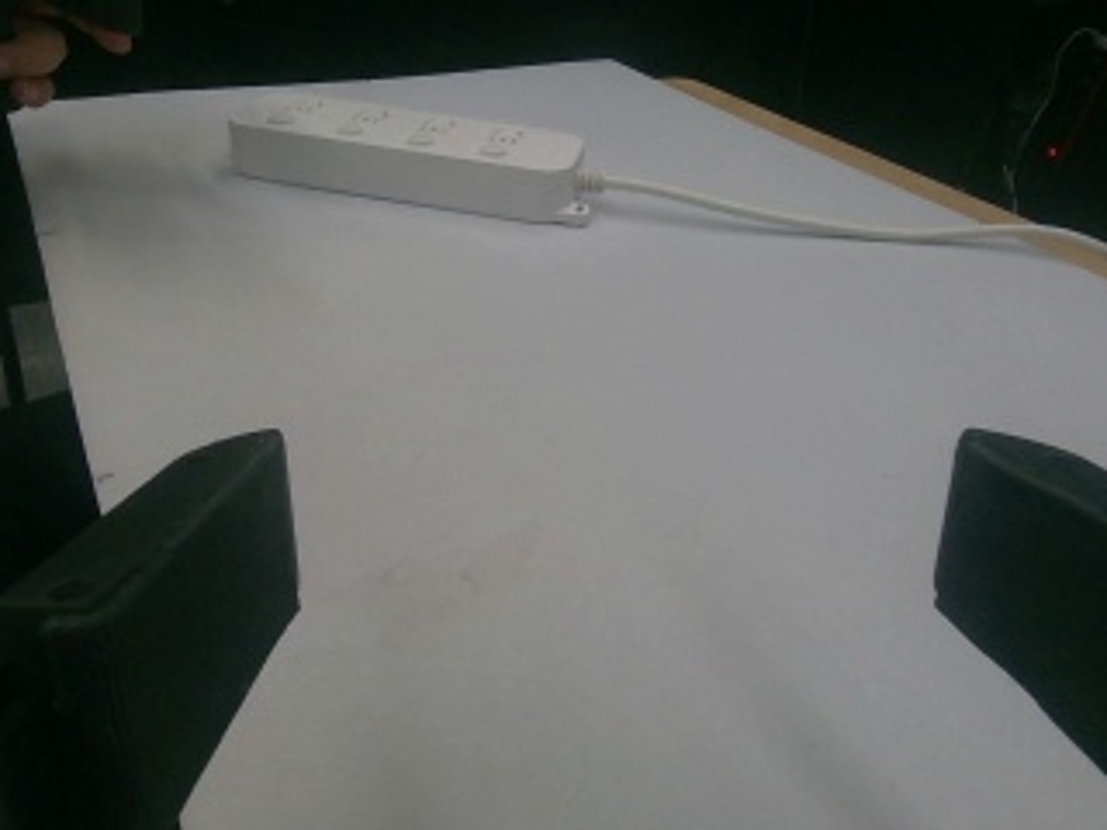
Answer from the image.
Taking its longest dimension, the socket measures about 0.199 m.
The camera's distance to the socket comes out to 0.414 m.
